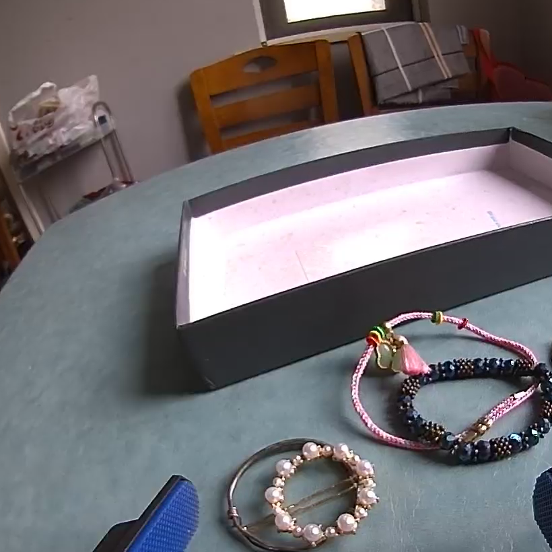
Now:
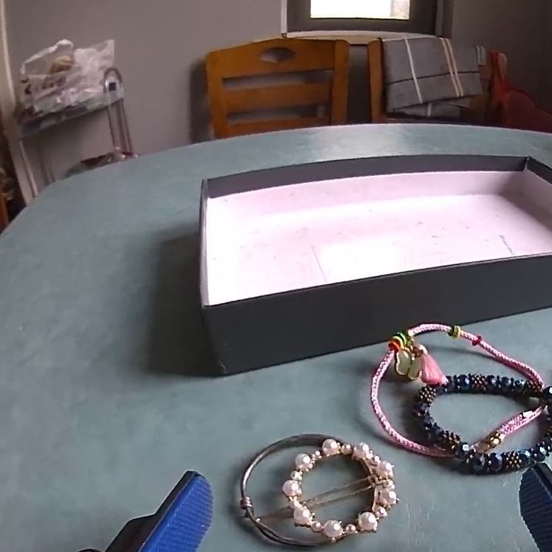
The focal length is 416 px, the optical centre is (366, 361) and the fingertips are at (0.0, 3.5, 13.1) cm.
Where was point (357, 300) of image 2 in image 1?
[334, 298]
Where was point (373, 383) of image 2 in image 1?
[354, 381]
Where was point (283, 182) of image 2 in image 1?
[264, 190]
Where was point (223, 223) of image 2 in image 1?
[208, 240]
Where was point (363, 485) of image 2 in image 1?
[346, 485]
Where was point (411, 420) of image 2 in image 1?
[395, 414]
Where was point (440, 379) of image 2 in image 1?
[422, 369]
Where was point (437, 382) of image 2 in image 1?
[419, 372]
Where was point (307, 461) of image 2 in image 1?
[288, 466]
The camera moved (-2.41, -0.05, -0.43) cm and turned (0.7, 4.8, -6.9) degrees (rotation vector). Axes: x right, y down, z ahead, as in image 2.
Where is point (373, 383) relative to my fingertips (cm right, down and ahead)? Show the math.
Match in image 1: (354, 381)
Lens distortion: small
Corrected for the turn = (354, 381) rotated by (-0.7, -4.8, 6.9) degrees = (316, 383)
Disparity in x = 316 - 373 = -57 px
Pixels from centre = 316 - 366 = -50 px
Depth = (focal length × move right - pixels from centre × move ahead) / disparity = (416 × (-2.41) - (-50) × (-0.43)) / (-57) = (-1002.56 - 21.5) / (-57) = -1024.06 / (-57) = 18.0 cm
Right of the camera = (x - centre x) × depth / focal length = (373 - 366) × 18.0 / 416 = 0.3 cm
Down from the camera = (y - centre y) × depth / focal length = (383 - 361) × 18.0 / 416 = 1.0 cm
From the fingertips = (right, down, depth) - fingertips = (0.3, 1.0, 18.0) - (0.0, 3.5, 13.1) = (0.3, -2.5, 4.9) cm
Is that point where the fingertips would close? no
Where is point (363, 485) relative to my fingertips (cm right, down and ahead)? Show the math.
Match in image 1: (346, 485)
Lens distortion: small
Corrected for the turn = (346, 485) rotated by (-0.7, -4.8, 6.9) degrees = (295, 486)
Disparity in x = 295 - 363 = -68 px
Pixels from centre = 295 - 366 = -71 px
Depth = (focal length × move right - pixels from centre × move ahead) / disparity = (416 × (-2.41) - (-71) × (-0.43)) / (-68) = (-1002.56 - 30.53) / (-68) = -1033.09 / (-68) = 15.2 cm
Right of the camera = (x - centre x) × depth / focal length = (363 - 366) × 15.2 / 416 = -0.1 cm
Down from the camera = (y - centre y) × depth / focal length = (485 - 361) × 15.2 / 416 = 4.5 cm
From the fingertips = (right, down, depth) - fingertips = (-0.1, 4.5, 15.2) - (0.0, 3.5, 13.1) = (-0.1, 1.0, 2.1) cm
Is that point where the fingertips would close? no
